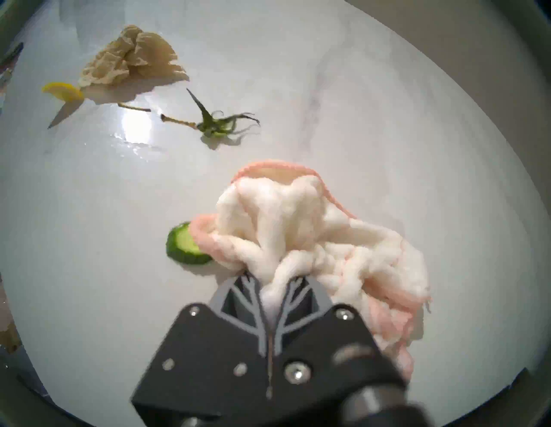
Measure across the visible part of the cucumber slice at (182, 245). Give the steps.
Physical span ≈ 2.3 cm
Endpoints: (172, 228), (194, 265)
Apparent span = √((194 - 172)² + (265 - 228)²) = 43 px
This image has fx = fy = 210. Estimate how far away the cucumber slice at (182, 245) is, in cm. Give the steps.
Depth = focal length · physical span / apparent span = 210 · 2.3 / 43 = 11.2 cm
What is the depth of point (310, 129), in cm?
18.4
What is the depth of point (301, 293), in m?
0.085
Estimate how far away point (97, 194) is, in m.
0.115
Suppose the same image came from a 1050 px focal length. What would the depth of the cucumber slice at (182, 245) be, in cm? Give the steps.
Depth = focal length · physical span / apparent span = 1050 · 2.3 / 43 = 56.2 cm
